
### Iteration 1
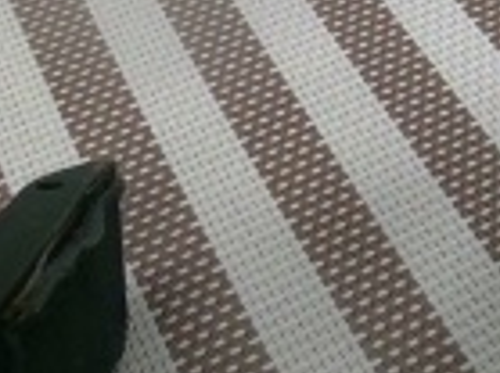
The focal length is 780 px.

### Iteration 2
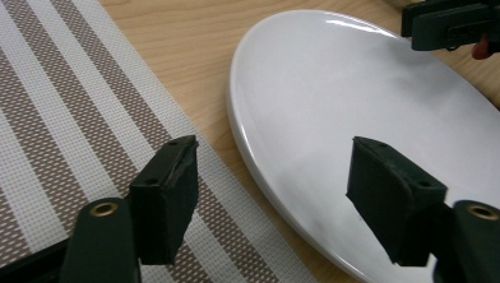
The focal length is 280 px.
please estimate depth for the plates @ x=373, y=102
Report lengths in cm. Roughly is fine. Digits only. 20
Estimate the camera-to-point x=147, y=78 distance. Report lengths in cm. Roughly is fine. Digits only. 16
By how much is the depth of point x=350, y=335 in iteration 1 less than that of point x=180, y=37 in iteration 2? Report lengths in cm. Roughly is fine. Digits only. 8
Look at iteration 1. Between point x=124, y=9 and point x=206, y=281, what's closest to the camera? point x=206, y=281
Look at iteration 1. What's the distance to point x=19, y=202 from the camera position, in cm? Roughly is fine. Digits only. 8
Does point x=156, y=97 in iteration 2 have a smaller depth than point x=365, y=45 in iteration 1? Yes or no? No.
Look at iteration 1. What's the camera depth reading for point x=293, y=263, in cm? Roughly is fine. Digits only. 11
